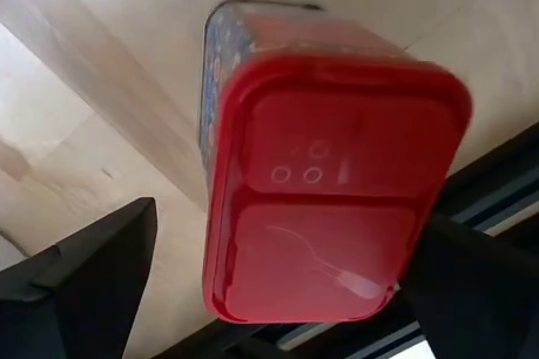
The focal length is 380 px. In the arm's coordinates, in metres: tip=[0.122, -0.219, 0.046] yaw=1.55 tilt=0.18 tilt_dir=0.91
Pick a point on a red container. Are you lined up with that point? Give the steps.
Red container: pixel (323, 187)
Going straight down, the gripper lands at: (267, 219)
Offset right in the picture ≈ 0.003 m
Offset up in the picture ≈ 0.028 m
Picture right, in the arm's axes = (cos(yaw), sin(yaw)) = (cos(1.55), sin(1.55)) = (0.021, 1.000)
Picture up, in the arm's axes = (-sin(yaw), cos(yaw)) = (-1.000, 0.021)
Move = offset right × picture right + offset up × picture up = 0.003 × (0.021, 1.000) + 0.028 × (-1.000, 0.021) = (-0.028, 0.004) m
Target = tip + move = (0.122, -0.219) + (-0.028, 0.004) = (0.094, -0.215) m
Distance to move = √((-0.028)² + 0.004²) = 0.028 m
Lined up (within 0.02 m)? 0.028 ≥ 0.02, so no
